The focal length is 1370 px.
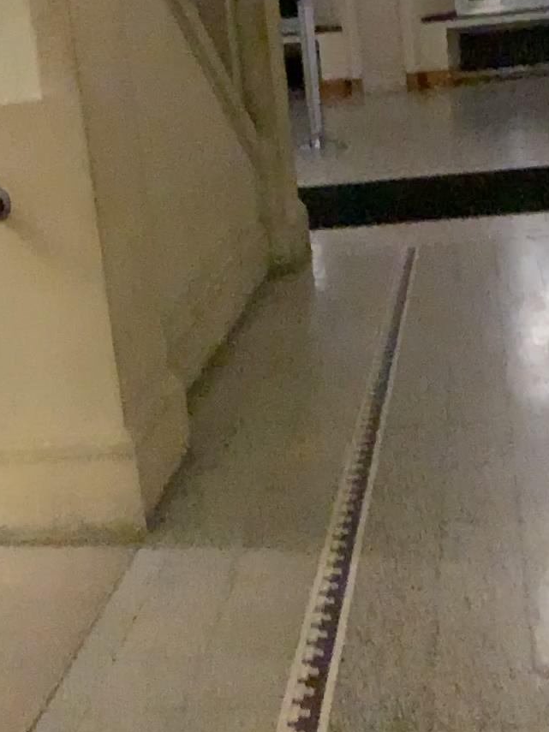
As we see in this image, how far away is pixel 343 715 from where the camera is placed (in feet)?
8.82

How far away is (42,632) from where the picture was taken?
3.15 meters

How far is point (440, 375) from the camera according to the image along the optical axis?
15.5 ft

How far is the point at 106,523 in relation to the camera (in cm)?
374

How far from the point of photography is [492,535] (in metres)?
3.41

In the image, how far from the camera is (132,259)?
3955mm

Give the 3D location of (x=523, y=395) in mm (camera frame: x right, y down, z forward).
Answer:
(815, 93, 4451)

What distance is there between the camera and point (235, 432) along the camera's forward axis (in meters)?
4.39

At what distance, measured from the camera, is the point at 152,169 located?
4609 millimetres

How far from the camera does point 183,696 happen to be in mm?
2812
